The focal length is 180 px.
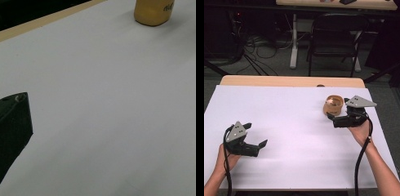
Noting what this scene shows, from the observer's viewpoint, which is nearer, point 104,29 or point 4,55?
point 4,55

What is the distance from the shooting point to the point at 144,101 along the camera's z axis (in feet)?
0.697

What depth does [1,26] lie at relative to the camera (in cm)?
107.7

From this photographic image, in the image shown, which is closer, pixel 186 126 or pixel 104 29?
pixel 186 126

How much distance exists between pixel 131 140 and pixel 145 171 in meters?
0.034

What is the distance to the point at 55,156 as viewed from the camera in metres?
0.168

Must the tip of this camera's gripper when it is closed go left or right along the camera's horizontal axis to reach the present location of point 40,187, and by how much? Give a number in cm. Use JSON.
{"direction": "left", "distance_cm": 6.3}

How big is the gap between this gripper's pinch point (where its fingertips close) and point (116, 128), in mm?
80

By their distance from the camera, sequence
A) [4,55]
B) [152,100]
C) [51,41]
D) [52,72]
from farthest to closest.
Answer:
[51,41] > [4,55] > [52,72] > [152,100]

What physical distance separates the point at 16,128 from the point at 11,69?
0.732 ft

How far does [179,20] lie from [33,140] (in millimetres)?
378

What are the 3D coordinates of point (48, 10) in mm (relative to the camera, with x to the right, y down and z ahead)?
(-301, -536, 1084)

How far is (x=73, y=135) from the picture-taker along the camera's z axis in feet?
0.602

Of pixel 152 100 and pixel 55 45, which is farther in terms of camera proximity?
pixel 55 45

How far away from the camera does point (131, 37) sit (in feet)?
1.076

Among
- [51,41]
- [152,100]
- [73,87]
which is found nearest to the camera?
[152,100]

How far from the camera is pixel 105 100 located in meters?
0.216

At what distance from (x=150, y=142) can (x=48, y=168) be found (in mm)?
99

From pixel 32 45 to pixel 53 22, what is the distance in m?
0.104

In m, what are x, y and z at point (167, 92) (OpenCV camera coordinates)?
(0.088, -0.007, 0.221)

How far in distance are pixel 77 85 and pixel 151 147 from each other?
124mm

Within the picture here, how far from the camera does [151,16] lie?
340mm

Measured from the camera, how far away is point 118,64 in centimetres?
27.0

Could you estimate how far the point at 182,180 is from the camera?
14.6cm

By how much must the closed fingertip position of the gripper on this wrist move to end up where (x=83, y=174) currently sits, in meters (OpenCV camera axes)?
(-0.028, 0.060, 0.043)

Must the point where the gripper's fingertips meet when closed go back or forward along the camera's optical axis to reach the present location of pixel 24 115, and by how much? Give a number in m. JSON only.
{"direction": "back", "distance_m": 0.026}

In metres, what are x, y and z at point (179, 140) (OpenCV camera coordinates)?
(0.081, 0.042, 0.173)
